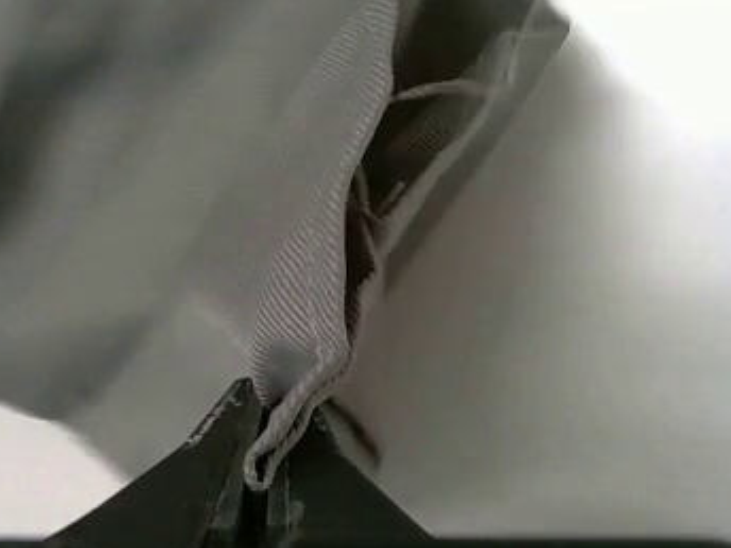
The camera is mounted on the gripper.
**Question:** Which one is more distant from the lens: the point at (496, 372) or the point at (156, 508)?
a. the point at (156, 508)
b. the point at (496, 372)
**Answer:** b

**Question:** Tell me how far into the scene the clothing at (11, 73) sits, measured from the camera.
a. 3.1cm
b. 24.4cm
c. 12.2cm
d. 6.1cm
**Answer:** b

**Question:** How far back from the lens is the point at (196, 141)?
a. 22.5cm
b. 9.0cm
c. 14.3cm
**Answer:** a

